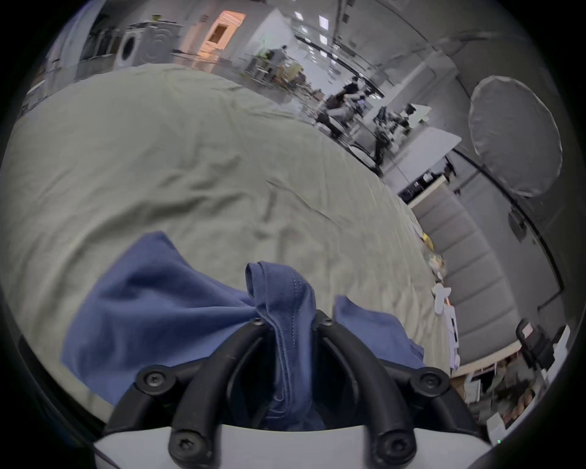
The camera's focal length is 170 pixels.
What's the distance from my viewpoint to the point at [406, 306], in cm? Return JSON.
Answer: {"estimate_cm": 33.3}
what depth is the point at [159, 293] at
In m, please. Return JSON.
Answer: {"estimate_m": 0.106}
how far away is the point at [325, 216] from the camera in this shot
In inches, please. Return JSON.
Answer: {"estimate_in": 12.8}
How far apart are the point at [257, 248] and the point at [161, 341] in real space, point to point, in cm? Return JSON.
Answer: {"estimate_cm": 13.9}
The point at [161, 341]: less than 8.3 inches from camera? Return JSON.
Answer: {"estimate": true}
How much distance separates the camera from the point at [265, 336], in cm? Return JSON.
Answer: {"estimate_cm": 7.8}
